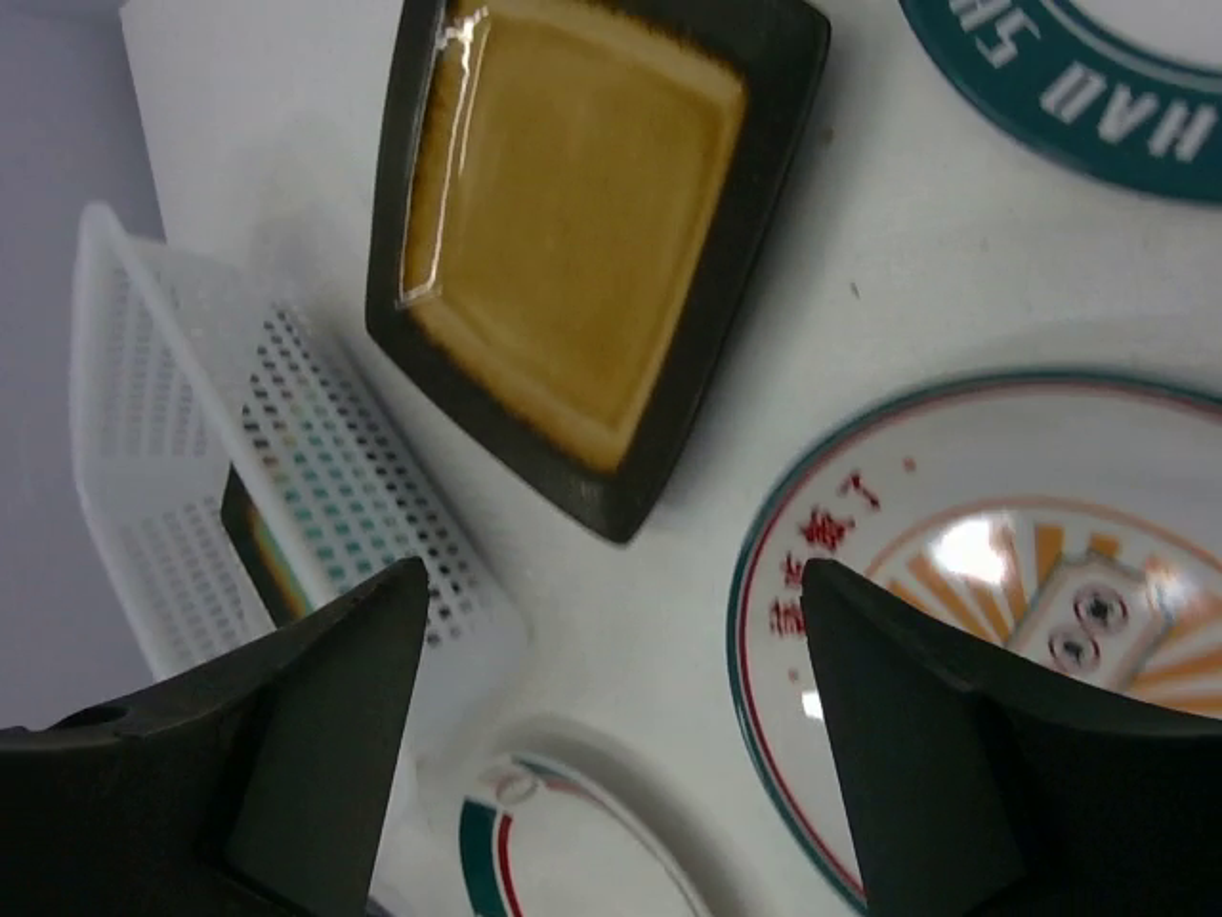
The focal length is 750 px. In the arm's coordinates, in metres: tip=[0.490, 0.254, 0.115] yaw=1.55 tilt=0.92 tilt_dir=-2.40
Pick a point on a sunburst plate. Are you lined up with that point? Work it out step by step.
Sunburst plate: pixel (955, 480)
Where the gripper would land if lowered vertically: (875, 469)
Gap right in the image ≈ 0.025 m
Gap up in the image ≈ 0.001 m
Image right, in the arm's axes = (cos(yaw), sin(yaw)) = (cos(1.55), sin(1.55)) = (0.021, 1.000)
Image up, in the arm's axes = (-sin(yaw), cos(yaw)) = (-1.000, 0.021)
Move = gap right × image right + gap up × image up = 0.025 × (0.021, 1.000) + 0.001 × (-1.000, 0.021) = (0.000, 0.025) m
Target = tip + move = (0.490, 0.254) + (0.000, 0.025) = (0.490, 0.279) m
Distance to move = √(0.000² + 0.025²) = 0.025 m
Lined up (within 0.02 m)? 0.025 ≥ 0.02, so no
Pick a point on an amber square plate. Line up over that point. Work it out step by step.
Amber square plate: pixel (564, 230)
Where the gripper would land if lowered vertically: (875, 469)
Gap right in the image ≈ -0.133 m
Gap up in the image ≈ 0.080 m
Image right, in the arm's axes = (cos(yaw), sin(yaw)) = (cos(1.55), sin(1.55)) = (0.021, 1.000)
Image up, in the arm's axes = (-sin(yaw), cos(yaw)) = (-1.000, 0.021)
Move = gap right × image right + gap up × image up = -0.133 × (0.021, 1.000) + 0.080 × (-1.000, 0.021) = (-0.083, -0.131) m
Target = tip + move = (0.490, 0.254) + (-0.083, -0.131) = (0.407, 0.123) m
Distance to move = √((-0.083)² + (-0.131)²) = 0.155 m
Already lined up (within 0.02 m)? 0.155 ≥ 0.02, so no
